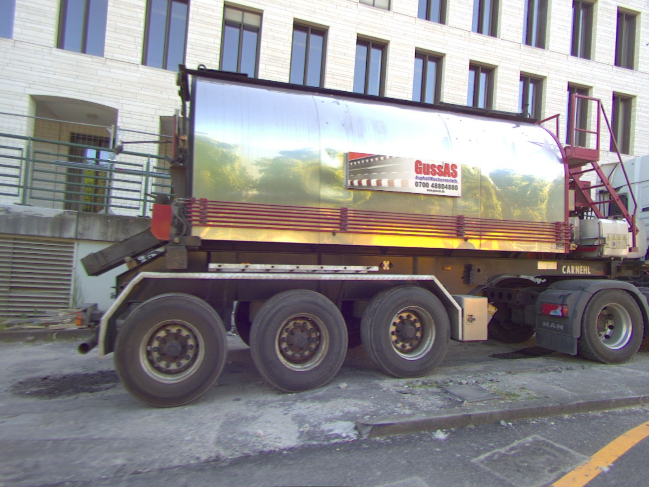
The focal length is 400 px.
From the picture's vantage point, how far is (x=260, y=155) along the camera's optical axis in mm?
4279

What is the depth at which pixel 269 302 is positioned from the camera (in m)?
4.15

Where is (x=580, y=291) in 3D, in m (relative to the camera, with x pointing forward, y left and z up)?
(5.40, -3.41, -0.61)

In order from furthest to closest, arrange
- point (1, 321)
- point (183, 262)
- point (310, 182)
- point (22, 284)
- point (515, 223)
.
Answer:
1. point (22, 284)
2. point (1, 321)
3. point (515, 223)
4. point (310, 182)
5. point (183, 262)

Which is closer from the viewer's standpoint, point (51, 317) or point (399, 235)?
point (399, 235)

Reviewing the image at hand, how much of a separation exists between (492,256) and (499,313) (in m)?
1.54

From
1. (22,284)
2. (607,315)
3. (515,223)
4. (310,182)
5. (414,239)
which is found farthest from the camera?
(22,284)

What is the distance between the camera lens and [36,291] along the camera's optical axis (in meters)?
7.10

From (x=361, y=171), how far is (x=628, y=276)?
17.8 feet

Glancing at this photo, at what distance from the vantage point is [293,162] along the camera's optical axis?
441 cm

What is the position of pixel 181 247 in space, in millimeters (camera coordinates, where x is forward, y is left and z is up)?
(3772, 1366, -37)

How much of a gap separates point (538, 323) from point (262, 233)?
416 centimetres

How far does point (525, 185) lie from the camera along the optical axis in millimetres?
5341

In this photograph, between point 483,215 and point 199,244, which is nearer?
point 199,244

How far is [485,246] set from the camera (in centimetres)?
515

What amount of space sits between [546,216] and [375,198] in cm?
253

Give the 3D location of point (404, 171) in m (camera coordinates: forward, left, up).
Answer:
(4.75, -0.94, 0.82)

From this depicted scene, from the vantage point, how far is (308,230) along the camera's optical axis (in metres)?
4.44

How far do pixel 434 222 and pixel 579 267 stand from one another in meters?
2.89

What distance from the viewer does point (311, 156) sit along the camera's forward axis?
4.42 meters

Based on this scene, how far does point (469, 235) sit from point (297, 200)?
2.25m

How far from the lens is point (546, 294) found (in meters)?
5.66

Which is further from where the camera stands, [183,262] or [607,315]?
[607,315]
